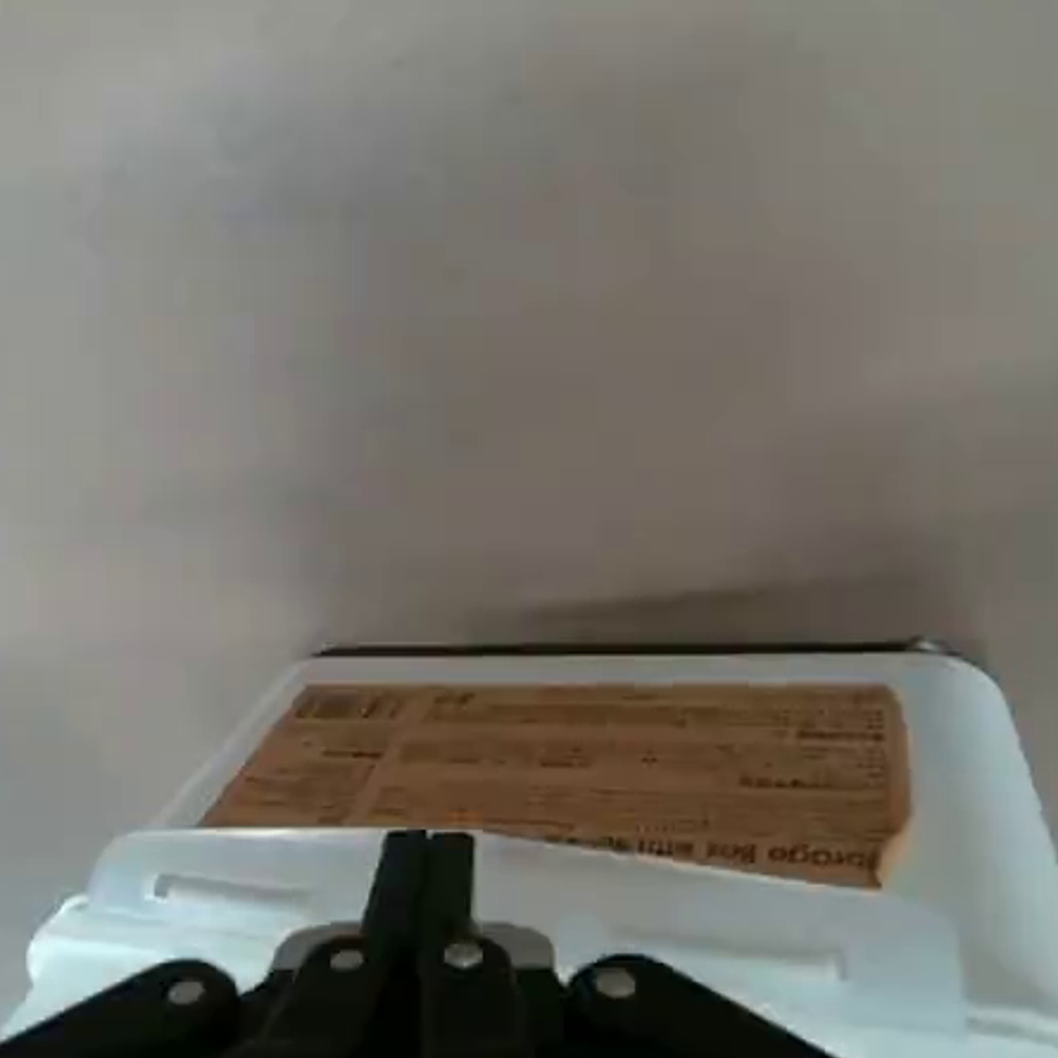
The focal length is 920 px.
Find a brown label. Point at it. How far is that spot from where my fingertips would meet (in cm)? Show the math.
Where the fingertips would meet: at (435, 871), depth ≈ 15.6 cm
Brown label: at (764, 781), depth ≈ 18.9 cm
Ahead = object depth − fingertip depth = 18.9 − 15.6 = 3.3 cm
Right of the fingertips ≈ 6.6 cm
Down from the fingertips ≈ -0.7 cm
Distance = √(ahead² + right² + down²) = √(3.3² + 6.6² + (-0.7)²) = 7.4 cm
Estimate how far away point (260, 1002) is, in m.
0.107
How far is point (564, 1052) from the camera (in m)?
0.100
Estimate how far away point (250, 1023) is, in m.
0.104
